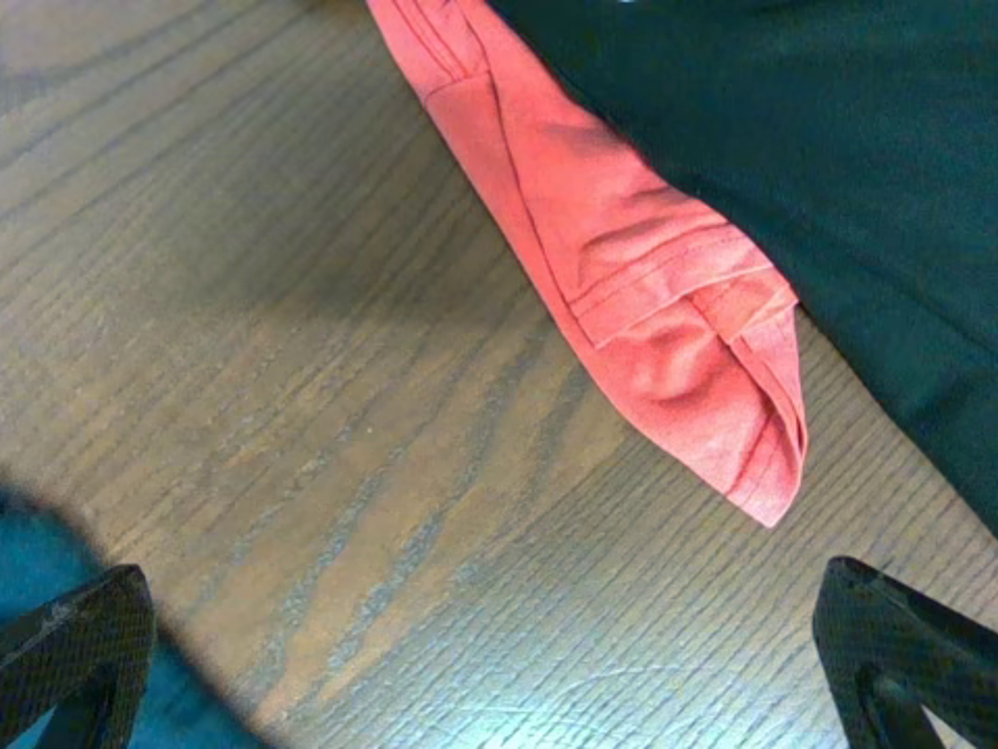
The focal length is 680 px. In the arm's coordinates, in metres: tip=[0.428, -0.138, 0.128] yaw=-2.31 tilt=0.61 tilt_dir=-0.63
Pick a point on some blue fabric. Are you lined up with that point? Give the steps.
Blue fabric: pixel (7, 560)
Spot straight below the gripper: (509, 545)
Gap right in the picture ≈ -0.180 m
Gap up in the picture ≈ -0.009 m
Picture right, in the arm's axes = (cos(yaw), sin(yaw)) = (cos(-2.31), sin(-2.31)) = (-0.674, -0.739)
Picture up, in the arm's axes = (-sin(yaw), cos(yaw)) = (0.739, -0.674)
Move = gap right × picture right + gap up × picture up = -0.180 × (-0.674, -0.739) + (-0.009) × (0.739, -0.674) = (0.115, 0.139) m
Target = tip + move = (0.428, -0.138) + (0.115, 0.139) = (0.543, 0.001) m
Length of the move = √(0.115² + 0.139²) = 0.180 m
Lined up (within 0.02 m)? 0.180 ≥ 0.02, so no
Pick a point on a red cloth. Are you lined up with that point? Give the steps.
Red cloth: pixel (666, 294)
Spot straight below the gripper: (509, 545)
Gap right in the picture ≈ 0.050 m
Gap up in the picture ≈ 0.080 m
Picture right, in the arm's axes = (cos(yaw), sin(yaw)) = (cos(-2.31), sin(-2.31)) = (-0.674, -0.739)
Picture up, in the arm's axes = (-sin(yaw), cos(yaw)) = (0.739, -0.674)
Move = gap right × picture right + gap up × picture up = 0.050 × (-0.674, -0.739) + 0.080 × (0.739, -0.674) = (0.025, -0.091) m
Target = tip + move = (0.428, -0.138) + (0.025, -0.091) = (0.453, -0.229) m
Length of the move = √(0.025² + (-0.091)²) = 0.094 m
Lined up (within 0.02 m)? 0.094 ≥ 0.02, so no
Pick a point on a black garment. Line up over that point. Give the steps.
Black garment: pixel (911, 134)
Spot straight below the gripper: (509, 545)
Gap right in the picture ≈ 0.137 m
Gap up in the picture ≈ 0.138 m
Picture right, in the arm's axes = (cos(yaw), sin(yaw)) = (cos(-2.31), sin(-2.31)) = (-0.674, -0.739)
Picture up, in the arm's axes = (-sin(yaw), cos(yaw)) = (0.739, -0.674)
Move = gap right × picture right + gap up × picture up = 0.137 × (-0.674, -0.739) + 0.138 × (0.739, -0.674) = (0.010, -0.194) m
Target = tip + move = (0.428, -0.138) + (0.010, -0.194) = (0.438, -0.332) m
Length of the move = √(0.010² + (-0.194)²) = 0.194 m
Lined up to begin with (within 0.02 m)? 0.194 ≥ 0.02, so no
